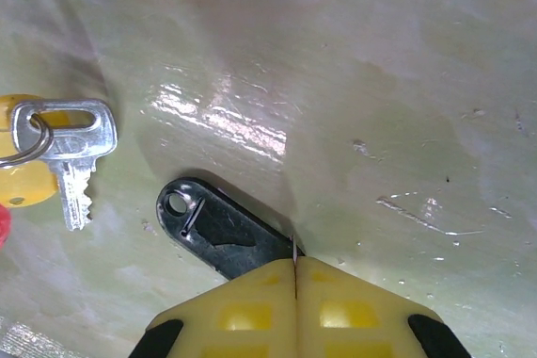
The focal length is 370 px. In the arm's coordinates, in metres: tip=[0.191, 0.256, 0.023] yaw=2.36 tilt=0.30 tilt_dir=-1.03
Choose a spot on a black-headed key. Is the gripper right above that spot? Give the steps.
Black-headed key: pixel (212, 222)
Where the gripper would land: (307, 247)
Offset right in the image ≈ -0.027 m
Offset up in the image ≈ 0.007 m
Image right, in the arm's axes = (cos(yaw), sin(yaw)) = (cos(2.36), sin(2.36)) = (-0.710, 0.704)
Image up, in the arm's axes = (-sin(yaw), cos(yaw)) = (-0.704, -0.710)
Move = offset right × image right + offset up × image up = -0.027 × (-0.710, 0.704) + 0.007 × (-0.704, -0.710) = (0.014, -0.024) m
Target = tip + move = (0.191, 0.256) + (0.014, -0.024) = (0.205, 0.232) m
Length of the move = √(0.014² + (-0.024)²) = 0.028 m
Lined up (within 0.02 m)? 0.028 ≥ 0.02, so no
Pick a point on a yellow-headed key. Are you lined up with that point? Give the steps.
Yellow-headed key: pixel (64, 138)
Where the gripper would land: (307, 247)
Offset right in the image ≈ -0.065 m
Offset up in the image ≈ 0.033 m
Image right, in the arm's axes = (cos(yaw), sin(yaw)) = (cos(2.36), sin(2.36)) = (-0.710, 0.704)
Image up, in the arm's axes = (-sin(yaw), cos(yaw)) = (-0.704, -0.710)
Move = offset right × image right + offset up × image up = -0.065 × (-0.710, 0.704) + 0.033 × (-0.704, -0.710) = (0.023, -0.069) m
Target = tip + move = (0.191, 0.256) + (0.023, -0.069) = (0.214, 0.187) m
Length of the move = √(0.023² + (-0.069)²) = 0.073 m
Lined up (within 0.02 m)? 0.073 ≥ 0.02, so no
